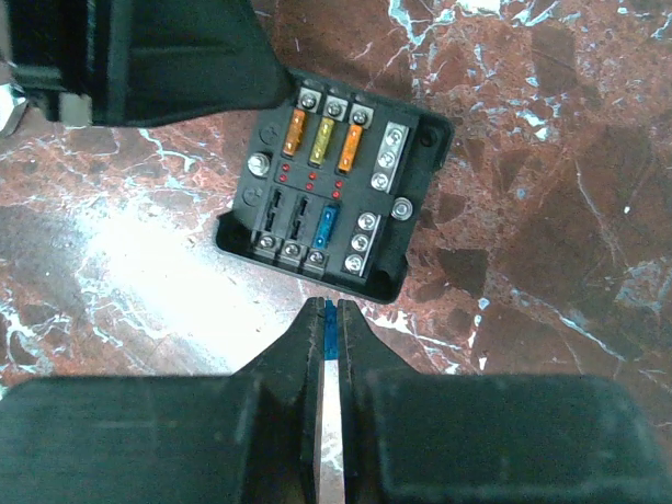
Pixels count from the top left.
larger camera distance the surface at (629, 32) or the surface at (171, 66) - The surface at (629, 32).
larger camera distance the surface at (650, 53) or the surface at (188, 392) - The surface at (650, 53).
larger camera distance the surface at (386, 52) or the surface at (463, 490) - The surface at (386, 52).
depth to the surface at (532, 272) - 21.7 centimetres.
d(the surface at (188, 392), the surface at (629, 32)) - 24.8 centimetres.
